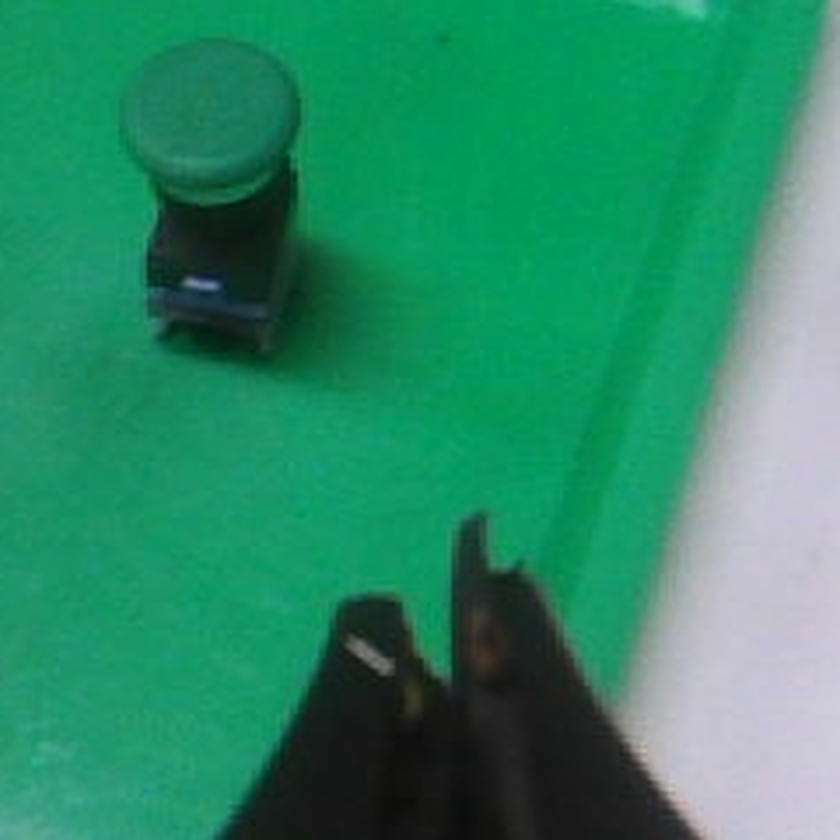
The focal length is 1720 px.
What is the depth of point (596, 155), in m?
0.44
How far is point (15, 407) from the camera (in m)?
0.40
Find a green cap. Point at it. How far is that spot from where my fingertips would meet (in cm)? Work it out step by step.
Where the fingertips would meet: at (457, 726), depth ≈ 11.7 cm
Green cap: at (208, 110), depth ≈ 35.3 cm
Forward = object depth − fingertip depth = 35.3 − 11.7 = 23.6 cm
Right of the fingertips ≈ -4.5 cm
Down from the fingertips ≈ -6.1 cm
Total distance = √(forward² + right² + down²) = √(23.6² + (-4.5)² + (-6.1)²) = 24.8 cm
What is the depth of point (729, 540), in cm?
38.7
